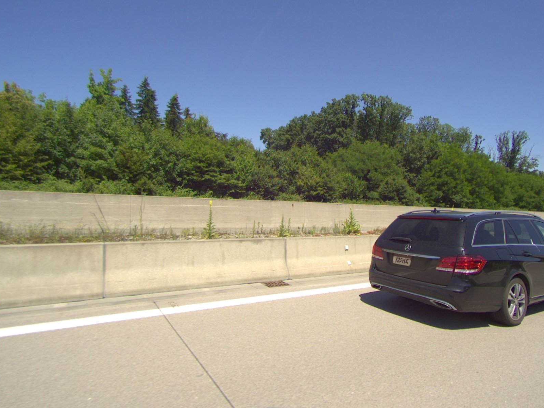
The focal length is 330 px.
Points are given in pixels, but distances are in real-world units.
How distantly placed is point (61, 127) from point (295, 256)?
30.6 m

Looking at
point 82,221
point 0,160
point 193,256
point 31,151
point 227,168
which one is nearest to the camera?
point 193,256

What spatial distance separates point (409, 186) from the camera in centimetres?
4686

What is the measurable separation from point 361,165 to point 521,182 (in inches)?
1629

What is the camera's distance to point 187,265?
6.14 meters

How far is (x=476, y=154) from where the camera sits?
59.9 m

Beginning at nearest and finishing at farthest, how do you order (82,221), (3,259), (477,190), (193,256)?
(3,259)
(193,256)
(82,221)
(477,190)

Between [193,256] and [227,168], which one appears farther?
[227,168]

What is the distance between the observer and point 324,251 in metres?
3.10

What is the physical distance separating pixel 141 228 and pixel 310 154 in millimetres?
33246

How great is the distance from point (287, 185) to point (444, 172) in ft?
94.5

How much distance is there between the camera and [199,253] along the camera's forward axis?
20.7ft

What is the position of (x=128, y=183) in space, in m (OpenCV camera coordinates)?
(-11.33, -1.57, 26.46)

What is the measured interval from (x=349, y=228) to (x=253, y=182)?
101 ft

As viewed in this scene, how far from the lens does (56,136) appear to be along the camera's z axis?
28.0 meters

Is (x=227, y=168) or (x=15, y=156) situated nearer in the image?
(x=15, y=156)

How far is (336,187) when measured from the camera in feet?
128

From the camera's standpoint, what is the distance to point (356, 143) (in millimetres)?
56034

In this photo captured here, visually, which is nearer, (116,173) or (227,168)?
(116,173)

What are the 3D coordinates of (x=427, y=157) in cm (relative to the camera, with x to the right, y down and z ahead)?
(2599, -751, 5572)

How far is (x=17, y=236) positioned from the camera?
6.55 metres

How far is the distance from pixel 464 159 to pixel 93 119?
5309cm

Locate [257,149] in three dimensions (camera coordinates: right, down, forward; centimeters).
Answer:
(-153, -569, 3617)
